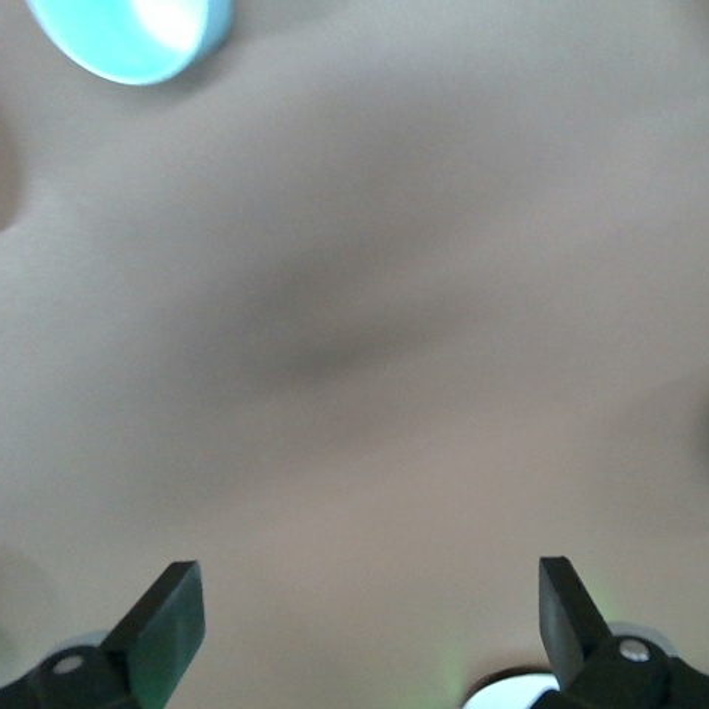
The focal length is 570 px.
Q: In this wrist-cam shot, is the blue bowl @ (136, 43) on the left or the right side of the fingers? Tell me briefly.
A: For alignment with the blue bowl @ (136, 43), the direction of travel is left.
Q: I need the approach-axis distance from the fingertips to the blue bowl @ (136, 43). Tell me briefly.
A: To be level with the blue bowl @ (136, 43), the gripper must still advance 16.7 centimetres.
